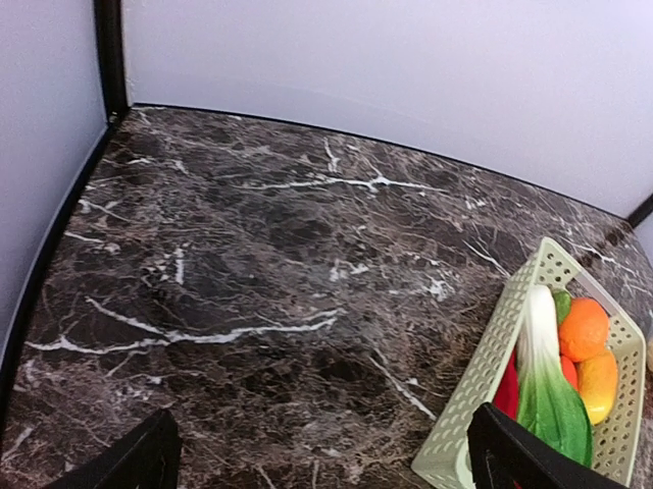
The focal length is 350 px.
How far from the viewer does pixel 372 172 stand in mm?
453

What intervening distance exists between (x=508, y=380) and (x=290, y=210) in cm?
28.1

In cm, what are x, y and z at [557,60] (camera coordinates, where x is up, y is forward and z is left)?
(28.5, 39.7, -36.8)

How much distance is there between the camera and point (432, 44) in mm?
402

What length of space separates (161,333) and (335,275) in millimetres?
172

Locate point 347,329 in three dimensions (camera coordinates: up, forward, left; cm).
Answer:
(-7.6, 31.2, -2.7)

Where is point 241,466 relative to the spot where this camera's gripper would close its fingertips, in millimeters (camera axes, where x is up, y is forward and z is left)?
(-110, 129, 59)

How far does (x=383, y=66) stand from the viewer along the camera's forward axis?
433 millimetres

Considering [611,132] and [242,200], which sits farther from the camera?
[611,132]

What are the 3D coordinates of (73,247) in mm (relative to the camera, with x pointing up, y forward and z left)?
(-1, 285, 238)

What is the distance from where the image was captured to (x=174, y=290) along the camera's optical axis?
0.29 m

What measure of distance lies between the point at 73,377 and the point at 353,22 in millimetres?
487

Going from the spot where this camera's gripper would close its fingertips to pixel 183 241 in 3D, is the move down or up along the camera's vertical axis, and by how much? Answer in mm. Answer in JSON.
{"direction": "up", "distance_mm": 58}

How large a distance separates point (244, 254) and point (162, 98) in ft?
1.00

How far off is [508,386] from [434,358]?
0.259 feet

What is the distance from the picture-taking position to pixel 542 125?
49.8 cm

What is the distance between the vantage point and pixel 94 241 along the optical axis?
29.5cm

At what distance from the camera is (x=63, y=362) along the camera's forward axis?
0.23 m

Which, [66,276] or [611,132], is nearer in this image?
[66,276]

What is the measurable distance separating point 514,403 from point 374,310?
161 millimetres

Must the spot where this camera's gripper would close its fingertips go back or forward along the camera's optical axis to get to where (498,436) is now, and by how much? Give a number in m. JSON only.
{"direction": "back", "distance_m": 0.019}

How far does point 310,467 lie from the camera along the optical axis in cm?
23.3

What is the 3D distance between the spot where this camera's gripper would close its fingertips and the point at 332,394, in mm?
193

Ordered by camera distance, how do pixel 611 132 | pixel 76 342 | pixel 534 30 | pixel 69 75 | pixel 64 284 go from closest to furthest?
pixel 76 342
pixel 64 284
pixel 69 75
pixel 534 30
pixel 611 132

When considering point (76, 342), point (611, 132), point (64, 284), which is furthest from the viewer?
point (611, 132)

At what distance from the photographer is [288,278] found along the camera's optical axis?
32.9 cm

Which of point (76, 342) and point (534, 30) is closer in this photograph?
point (76, 342)
